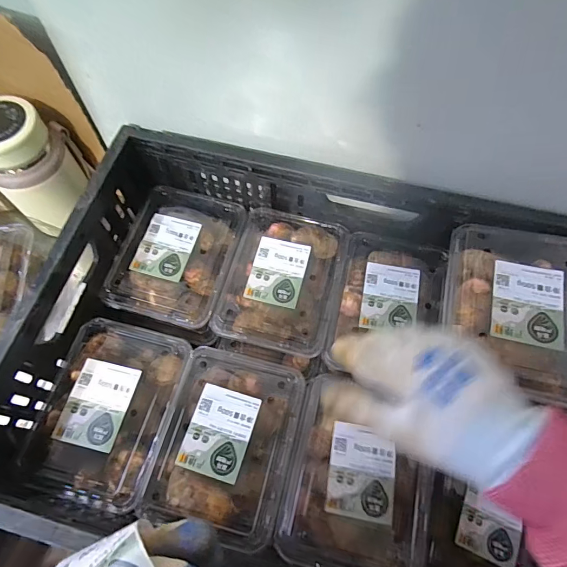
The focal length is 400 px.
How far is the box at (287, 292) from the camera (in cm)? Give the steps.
Endpoints: (296, 215), (262, 348)
True span ≈ 16.7 cm
Span in pixels = √((296 − 262)² + (348 − 215)²) = 137 px
Distance = focal length × true span ÷ span in pixels = 400 × 16.7 ÷ 137 = 48.8 cm
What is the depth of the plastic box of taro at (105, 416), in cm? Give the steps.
Endpoints: (135, 326), (70, 500)
True span ≈ 19.2 cm
Span in pixels = √((135 − 70)² + (500 − 326)²) = 186 px
Distance = focal length × true span ÷ span in pixels = 400 × 19.2 ÷ 186 = 41.3 cm
